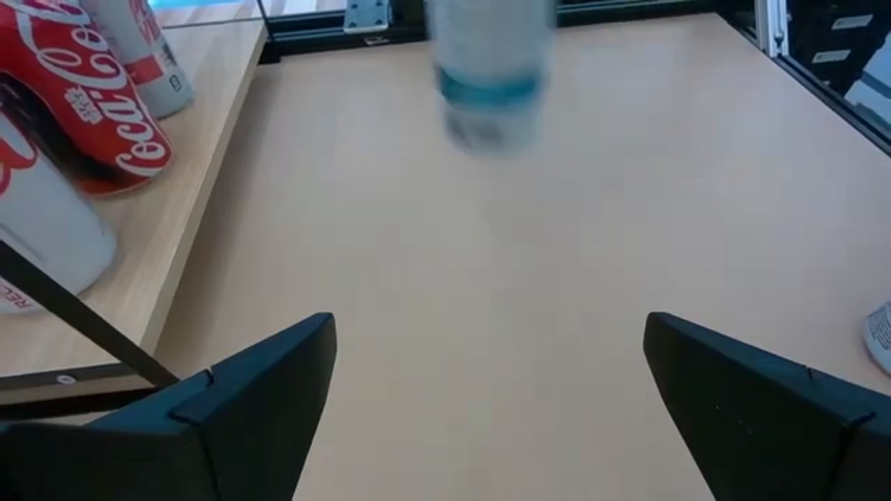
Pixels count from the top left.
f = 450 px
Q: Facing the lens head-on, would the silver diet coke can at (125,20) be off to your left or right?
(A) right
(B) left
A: A
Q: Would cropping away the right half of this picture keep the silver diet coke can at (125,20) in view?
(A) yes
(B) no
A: A
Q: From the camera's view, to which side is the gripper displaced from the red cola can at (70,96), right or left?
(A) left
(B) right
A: B
